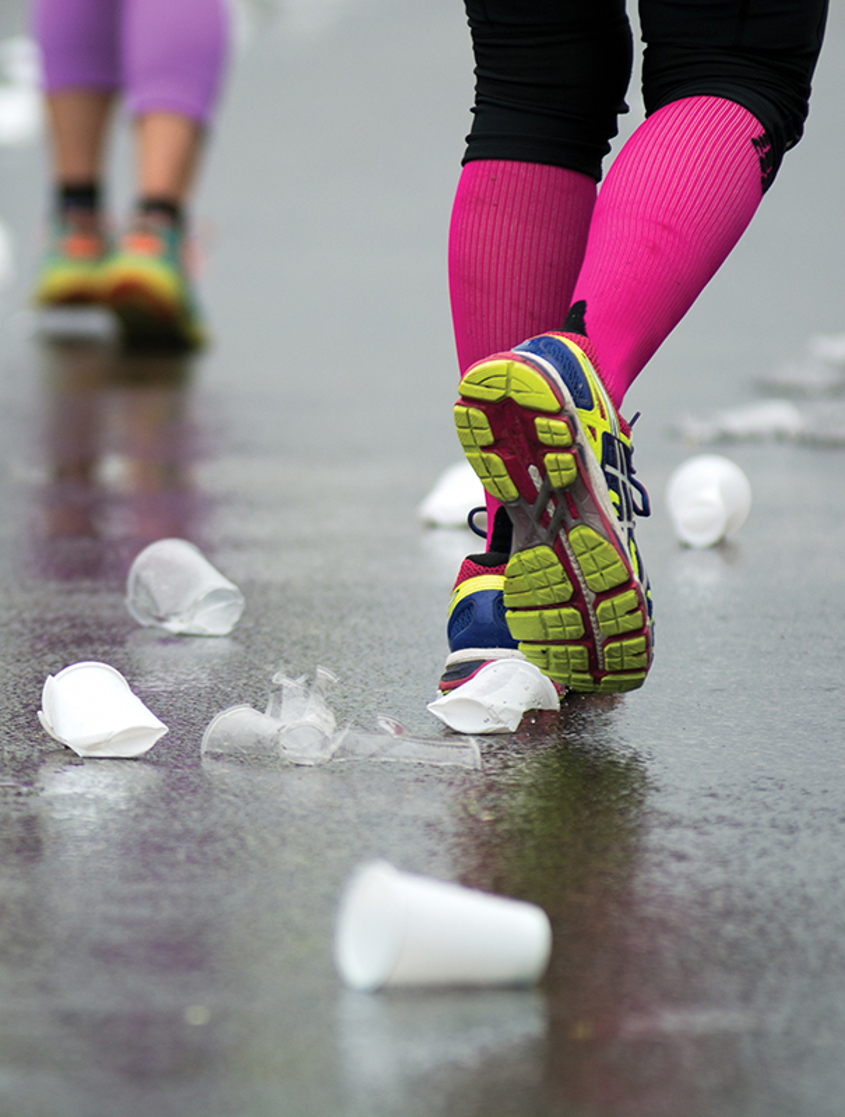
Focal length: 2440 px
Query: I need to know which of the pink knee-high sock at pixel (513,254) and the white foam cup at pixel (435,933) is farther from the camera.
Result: pink knee-high sock
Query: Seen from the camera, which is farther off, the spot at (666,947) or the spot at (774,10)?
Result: spot at (774,10)
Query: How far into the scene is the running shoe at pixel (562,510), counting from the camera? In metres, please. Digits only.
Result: 1.58
